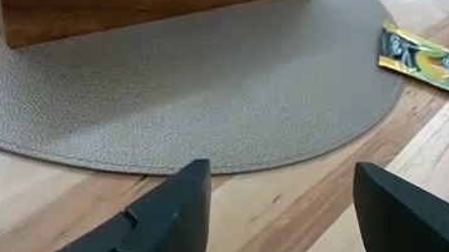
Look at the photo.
If only the left half of the picture were blacked out, would the yellow-green tea sachet at pixel x=414, y=56 be mostly blacked out too?
no

Looking at this photo's reflection in a mirror, which side of the picture is the yellow-green tea sachet at pixel x=414, y=56 on, right or left?
left

